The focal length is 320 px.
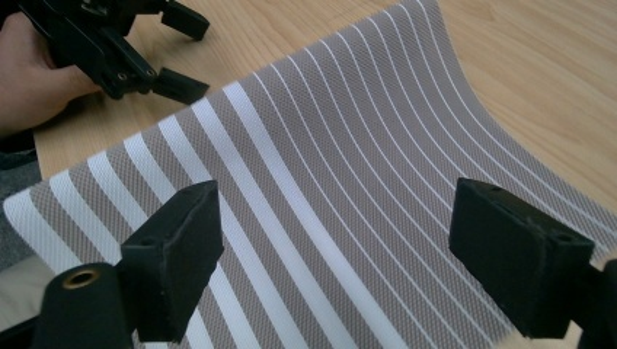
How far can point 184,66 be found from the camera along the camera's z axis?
306 millimetres

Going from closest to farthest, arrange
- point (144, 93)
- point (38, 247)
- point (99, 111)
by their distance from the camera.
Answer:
point (38, 247) → point (144, 93) → point (99, 111)

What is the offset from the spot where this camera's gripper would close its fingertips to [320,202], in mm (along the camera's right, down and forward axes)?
(0, 13, 104)

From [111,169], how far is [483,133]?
0.871ft

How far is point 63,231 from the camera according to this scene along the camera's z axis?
0.647ft

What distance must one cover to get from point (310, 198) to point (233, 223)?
0.054m

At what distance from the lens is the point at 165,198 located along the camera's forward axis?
0.211m

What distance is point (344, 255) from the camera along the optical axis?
7.83 inches

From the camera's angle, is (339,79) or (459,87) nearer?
(339,79)

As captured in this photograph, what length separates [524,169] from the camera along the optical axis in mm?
220

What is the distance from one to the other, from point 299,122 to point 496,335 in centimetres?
17.7

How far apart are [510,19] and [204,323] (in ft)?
1.201

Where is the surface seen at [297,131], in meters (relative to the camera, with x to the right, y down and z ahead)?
(-0.008, -0.031, 0.229)

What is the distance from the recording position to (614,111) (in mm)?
240

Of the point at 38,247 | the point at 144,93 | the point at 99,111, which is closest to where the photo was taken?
the point at 38,247

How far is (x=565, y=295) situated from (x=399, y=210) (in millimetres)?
146

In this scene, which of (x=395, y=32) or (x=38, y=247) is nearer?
(x=38, y=247)

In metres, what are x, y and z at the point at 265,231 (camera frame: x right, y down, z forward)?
(-0.028, 0.038, 0.209)

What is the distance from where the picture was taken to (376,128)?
23.7 centimetres

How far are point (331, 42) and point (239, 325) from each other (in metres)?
0.201

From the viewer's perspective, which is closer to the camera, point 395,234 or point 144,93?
point 395,234

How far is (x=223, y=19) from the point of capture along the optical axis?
13.34 inches

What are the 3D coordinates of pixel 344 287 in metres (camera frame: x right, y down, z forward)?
(0.022, 0.068, 0.189)

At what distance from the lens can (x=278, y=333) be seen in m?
0.179

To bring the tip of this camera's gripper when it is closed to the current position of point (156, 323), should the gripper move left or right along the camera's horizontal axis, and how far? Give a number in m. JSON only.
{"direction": "left", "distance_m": 0.040}

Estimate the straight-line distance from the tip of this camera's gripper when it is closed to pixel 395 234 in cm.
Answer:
10.7

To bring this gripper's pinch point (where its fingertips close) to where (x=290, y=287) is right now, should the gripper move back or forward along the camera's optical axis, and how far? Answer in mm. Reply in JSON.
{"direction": "forward", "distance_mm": 79}
